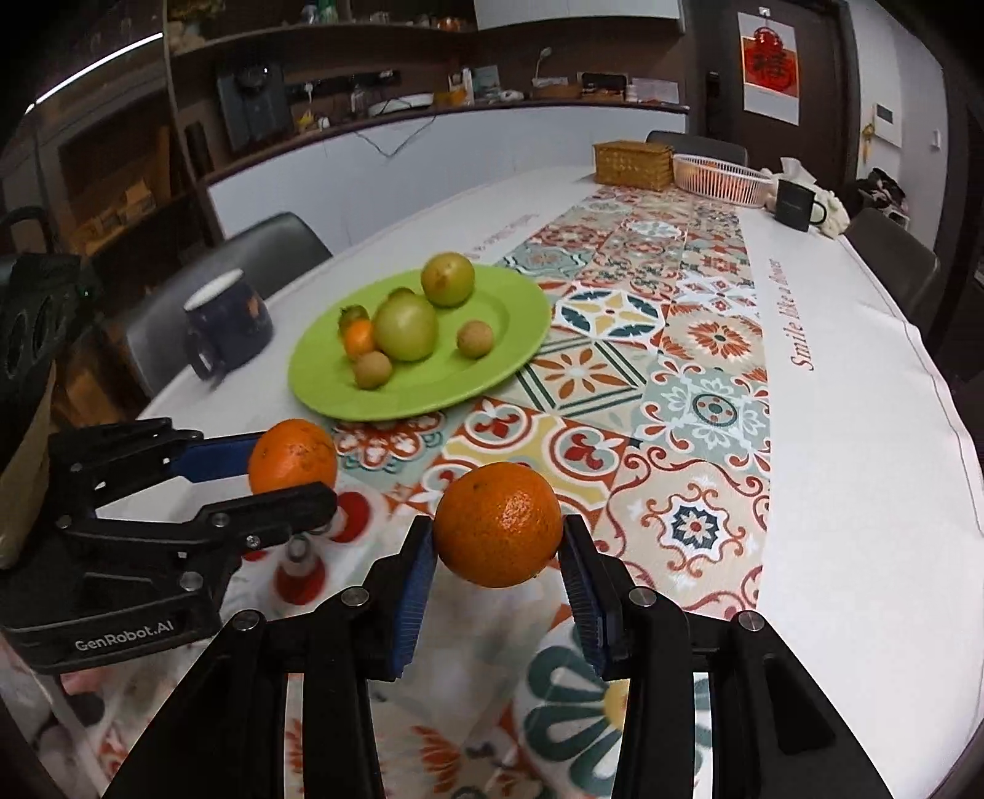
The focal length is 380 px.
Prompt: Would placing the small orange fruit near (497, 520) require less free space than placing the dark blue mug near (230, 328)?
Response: yes

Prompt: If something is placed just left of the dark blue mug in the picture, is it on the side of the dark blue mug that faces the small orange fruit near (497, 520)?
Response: no

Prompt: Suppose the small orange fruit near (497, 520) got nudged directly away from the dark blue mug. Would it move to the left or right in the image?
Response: right

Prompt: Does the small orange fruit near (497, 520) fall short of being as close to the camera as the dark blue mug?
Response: no

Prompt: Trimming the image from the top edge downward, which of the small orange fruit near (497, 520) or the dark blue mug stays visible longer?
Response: the small orange fruit

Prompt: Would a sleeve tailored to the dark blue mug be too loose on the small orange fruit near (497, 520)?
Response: yes

